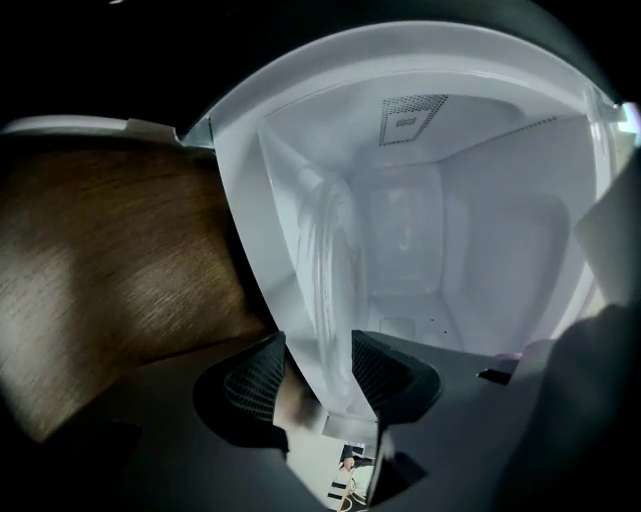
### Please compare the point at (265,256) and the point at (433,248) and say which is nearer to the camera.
point at (265,256)

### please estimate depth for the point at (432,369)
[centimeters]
3.9

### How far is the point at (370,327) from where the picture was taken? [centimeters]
27.0

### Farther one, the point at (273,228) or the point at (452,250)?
point at (452,250)

